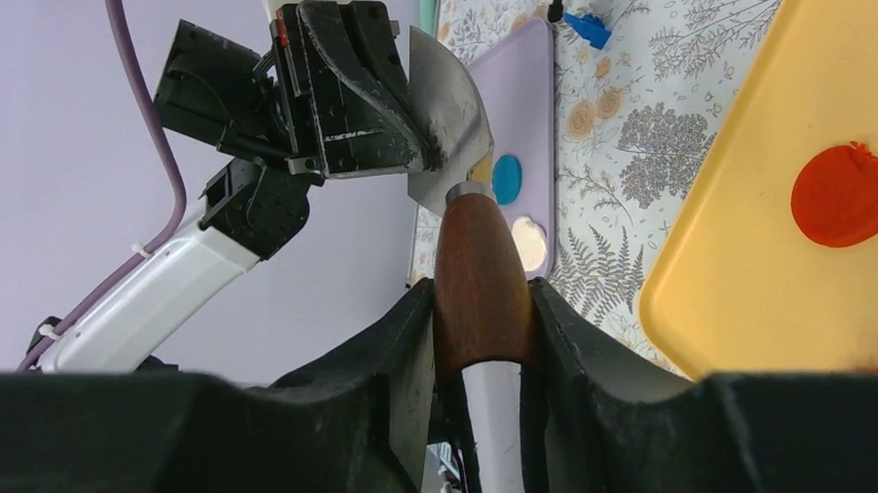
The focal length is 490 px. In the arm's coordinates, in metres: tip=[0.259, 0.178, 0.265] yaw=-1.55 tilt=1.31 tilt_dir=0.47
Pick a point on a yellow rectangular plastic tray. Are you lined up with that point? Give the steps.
Yellow rectangular plastic tray: at (759, 300)
Where the gripper would land if lowered straight down: (868, 296)
Error right in the picture: about -0.063 m
Error up in the picture: about -0.001 m
Picture right, in the arm's axes = (cos(yaw), sin(yaw)) = (cos(-1.55), sin(-1.55)) = (0.021, -1.000)
Picture up, in the arm's axes = (-sin(yaw), cos(yaw)) = (1.000, 0.021)
Move = error right * picture right + error up * picture up = -0.063 * (0.021, -1.000) + (-0.001) * (1.000, 0.021) = (-0.002, 0.063) m
New position = tip + move = (0.259, 0.178) + (-0.002, 0.063) = (0.257, 0.241) m
Distance to move = sqrt((-0.002)^2 + 0.063^2) = 0.063 m
Lined up (within 0.02 m)? 0.063 >= 0.02, so no
